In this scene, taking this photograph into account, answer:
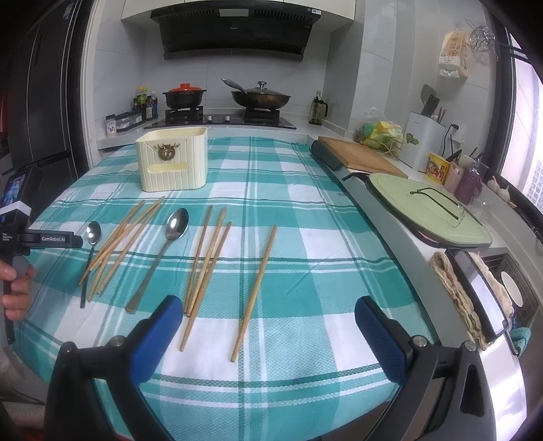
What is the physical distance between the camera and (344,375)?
16.7 centimetres

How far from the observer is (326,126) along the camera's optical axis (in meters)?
1.09

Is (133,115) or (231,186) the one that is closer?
(231,186)

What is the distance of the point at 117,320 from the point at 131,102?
134.8 centimetres

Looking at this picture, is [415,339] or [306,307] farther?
[306,307]

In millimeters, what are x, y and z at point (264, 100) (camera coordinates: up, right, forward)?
(647, -15, 857)

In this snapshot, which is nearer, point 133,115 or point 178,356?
point 178,356

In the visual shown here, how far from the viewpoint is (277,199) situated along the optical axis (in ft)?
1.43

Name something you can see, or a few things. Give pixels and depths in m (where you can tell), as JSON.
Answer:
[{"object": "wooden cutting board", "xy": [360, 156], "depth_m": 0.546}, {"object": "green lid", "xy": [428, 210], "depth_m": 0.334}, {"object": "sink", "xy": [522, 279]}, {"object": "single chopstick", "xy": [256, 288], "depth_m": 0.248}]

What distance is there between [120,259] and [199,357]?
0.618 feet

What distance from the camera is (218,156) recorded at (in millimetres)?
623

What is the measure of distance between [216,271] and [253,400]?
171 mm

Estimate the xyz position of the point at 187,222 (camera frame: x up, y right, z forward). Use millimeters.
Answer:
(20, -132, 324)

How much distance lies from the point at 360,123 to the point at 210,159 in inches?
29.20

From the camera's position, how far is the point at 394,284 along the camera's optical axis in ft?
0.89

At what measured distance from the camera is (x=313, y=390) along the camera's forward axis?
155 mm

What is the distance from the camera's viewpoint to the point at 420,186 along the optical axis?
0.45 metres

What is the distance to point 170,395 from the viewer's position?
13.5 cm
